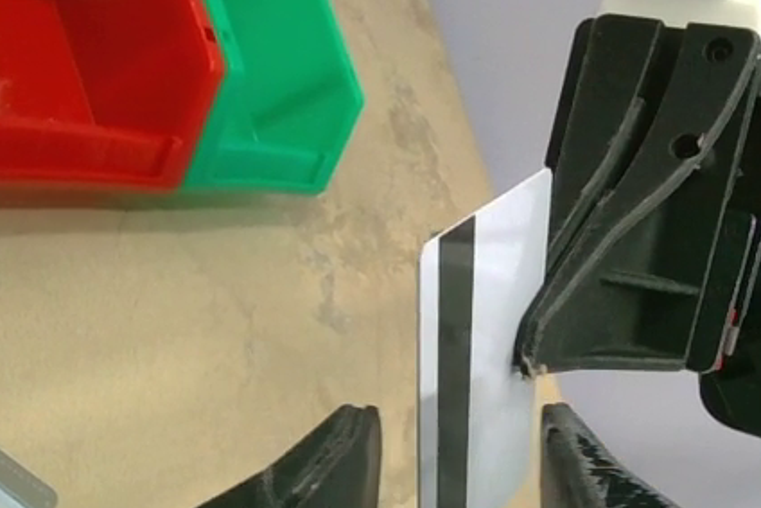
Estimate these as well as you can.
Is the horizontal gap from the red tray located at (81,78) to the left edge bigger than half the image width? No
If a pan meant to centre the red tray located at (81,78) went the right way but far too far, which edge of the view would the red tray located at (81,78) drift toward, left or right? Right
